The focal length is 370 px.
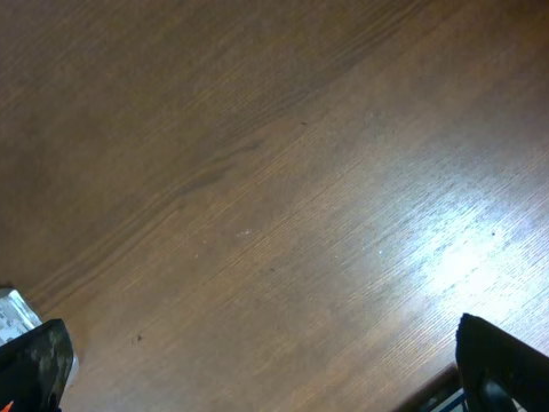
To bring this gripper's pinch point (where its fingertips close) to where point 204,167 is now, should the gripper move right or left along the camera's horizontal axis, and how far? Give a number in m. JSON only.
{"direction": "left", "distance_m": 0.062}

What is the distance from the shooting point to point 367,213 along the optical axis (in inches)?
14.89

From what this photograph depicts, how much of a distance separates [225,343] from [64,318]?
165 mm

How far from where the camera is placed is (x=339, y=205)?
0.374m

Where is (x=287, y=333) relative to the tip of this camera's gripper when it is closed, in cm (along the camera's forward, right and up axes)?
(28.9, 2.0, -9.7)

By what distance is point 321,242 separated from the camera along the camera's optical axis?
0.377 meters

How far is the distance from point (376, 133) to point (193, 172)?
18.3cm

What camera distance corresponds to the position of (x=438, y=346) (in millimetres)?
402

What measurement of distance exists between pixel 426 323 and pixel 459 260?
7.4 cm

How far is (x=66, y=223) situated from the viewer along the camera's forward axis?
0.349 metres

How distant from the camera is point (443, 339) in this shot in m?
0.402

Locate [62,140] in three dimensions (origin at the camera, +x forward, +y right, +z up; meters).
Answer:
(0.341, -0.203, 0.063)

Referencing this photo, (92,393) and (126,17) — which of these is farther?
(92,393)

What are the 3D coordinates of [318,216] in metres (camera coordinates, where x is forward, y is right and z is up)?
(0.373, 0.043, -0.011)

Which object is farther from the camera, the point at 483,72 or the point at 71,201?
the point at 483,72

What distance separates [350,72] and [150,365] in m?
0.355

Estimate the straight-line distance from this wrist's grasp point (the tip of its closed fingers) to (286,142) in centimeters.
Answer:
28.5

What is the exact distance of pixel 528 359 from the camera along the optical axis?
7.3cm

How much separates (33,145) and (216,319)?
0.809ft

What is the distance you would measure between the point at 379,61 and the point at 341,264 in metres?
0.202

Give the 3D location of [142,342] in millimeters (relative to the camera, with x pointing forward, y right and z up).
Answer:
(370, -135, -140)

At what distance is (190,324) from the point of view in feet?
1.222

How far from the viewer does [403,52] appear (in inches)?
14.33

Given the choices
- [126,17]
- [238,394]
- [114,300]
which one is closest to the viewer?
[126,17]

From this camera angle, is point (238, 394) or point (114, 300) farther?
point (238, 394)

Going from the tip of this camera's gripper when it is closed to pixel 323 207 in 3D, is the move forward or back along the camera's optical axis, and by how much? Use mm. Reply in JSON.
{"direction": "forward", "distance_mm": 278}

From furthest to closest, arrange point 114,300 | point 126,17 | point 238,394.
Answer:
point 238,394 > point 114,300 > point 126,17
